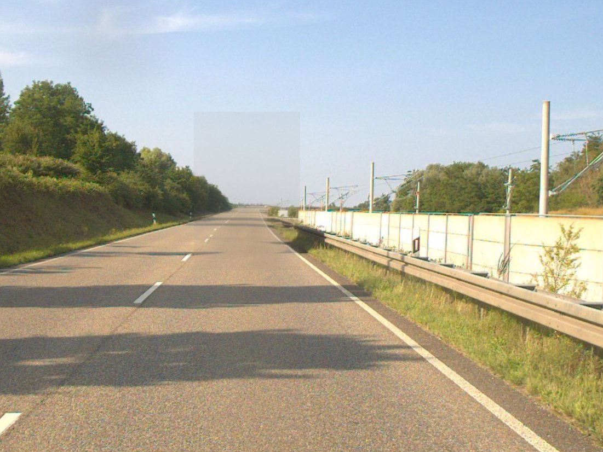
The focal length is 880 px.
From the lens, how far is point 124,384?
7708mm

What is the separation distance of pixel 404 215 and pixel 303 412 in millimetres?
58733

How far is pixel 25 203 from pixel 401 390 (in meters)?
38.3

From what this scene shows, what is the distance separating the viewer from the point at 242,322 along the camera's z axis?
12082 mm

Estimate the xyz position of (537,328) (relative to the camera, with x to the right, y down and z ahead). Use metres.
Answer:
(2.80, 1.16, 10.68)

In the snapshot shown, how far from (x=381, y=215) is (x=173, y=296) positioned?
60702mm

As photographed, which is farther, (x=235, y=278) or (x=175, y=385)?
(x=235, y=278)

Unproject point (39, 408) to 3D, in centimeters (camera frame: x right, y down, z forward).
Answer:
(-199, 132, 667)

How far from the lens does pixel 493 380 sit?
8.28 meters

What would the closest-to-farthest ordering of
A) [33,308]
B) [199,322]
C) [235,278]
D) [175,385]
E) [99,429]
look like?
[99,429], [175,385], [199,322], [33,308], [235,278]

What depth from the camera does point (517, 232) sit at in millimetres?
33347

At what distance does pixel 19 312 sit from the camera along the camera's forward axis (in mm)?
12679

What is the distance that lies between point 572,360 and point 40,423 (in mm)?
5044

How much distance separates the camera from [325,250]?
3014 cm

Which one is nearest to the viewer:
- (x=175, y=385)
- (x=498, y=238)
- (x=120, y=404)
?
(x=120, y=404)

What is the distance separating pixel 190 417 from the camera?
21.5 feet

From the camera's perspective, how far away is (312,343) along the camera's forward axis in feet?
34.0

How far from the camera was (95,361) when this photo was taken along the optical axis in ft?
28.8

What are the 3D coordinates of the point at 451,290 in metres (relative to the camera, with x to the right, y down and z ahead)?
(2.44, 1.00, 14.60)

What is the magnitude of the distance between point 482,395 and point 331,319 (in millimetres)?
5074

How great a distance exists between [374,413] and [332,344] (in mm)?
3495

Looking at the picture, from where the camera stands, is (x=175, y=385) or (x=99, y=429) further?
(x=175, y=385)

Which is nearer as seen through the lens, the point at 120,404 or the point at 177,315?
the point at 120,404
